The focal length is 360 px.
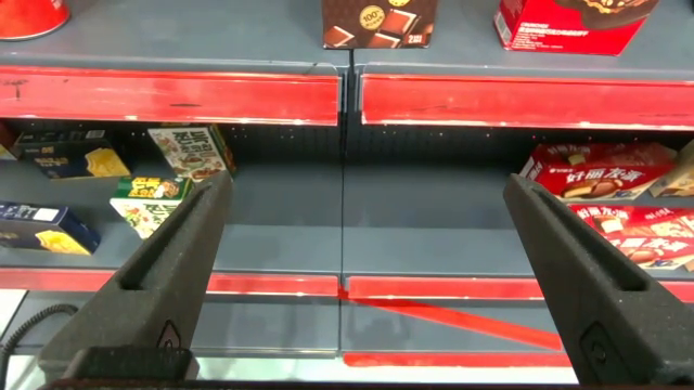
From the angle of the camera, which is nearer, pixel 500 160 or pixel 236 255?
pixel 236 255

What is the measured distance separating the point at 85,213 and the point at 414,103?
650mm

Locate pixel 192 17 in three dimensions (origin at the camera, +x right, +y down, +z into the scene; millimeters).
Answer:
(-134, -155, 306)

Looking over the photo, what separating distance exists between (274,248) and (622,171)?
0.635 metres

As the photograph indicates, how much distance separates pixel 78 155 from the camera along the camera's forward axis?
0.641 m

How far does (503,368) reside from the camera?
0.958 meters

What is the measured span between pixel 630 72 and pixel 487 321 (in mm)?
790

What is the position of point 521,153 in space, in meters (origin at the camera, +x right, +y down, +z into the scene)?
(0.369, -0.088, 0.740)

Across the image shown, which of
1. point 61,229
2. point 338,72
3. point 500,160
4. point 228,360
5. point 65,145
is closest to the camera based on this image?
point 338,72

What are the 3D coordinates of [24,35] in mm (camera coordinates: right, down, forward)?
(-258, -129, 281)

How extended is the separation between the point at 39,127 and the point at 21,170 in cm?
11.3

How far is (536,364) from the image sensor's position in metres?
0.935

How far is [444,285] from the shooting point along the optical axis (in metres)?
0.607

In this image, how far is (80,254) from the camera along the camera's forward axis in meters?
0.587

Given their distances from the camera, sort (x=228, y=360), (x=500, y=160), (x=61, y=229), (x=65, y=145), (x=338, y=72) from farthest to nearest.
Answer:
(x=228, y=360)
(x=500, y=160)
(x=65, y=145)
(x=61, y=229)
(x=338, y=72)

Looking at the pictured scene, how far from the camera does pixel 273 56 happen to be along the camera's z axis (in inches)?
10.68

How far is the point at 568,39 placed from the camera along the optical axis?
27.4cm

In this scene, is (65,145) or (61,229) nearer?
(61,229)

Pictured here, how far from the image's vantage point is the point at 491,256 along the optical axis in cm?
61.9

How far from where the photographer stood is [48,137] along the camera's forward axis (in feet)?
2.070

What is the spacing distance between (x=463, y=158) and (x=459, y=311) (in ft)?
1.412

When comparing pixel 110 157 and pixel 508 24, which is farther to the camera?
pixel 110 157

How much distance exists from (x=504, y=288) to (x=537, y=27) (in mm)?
478
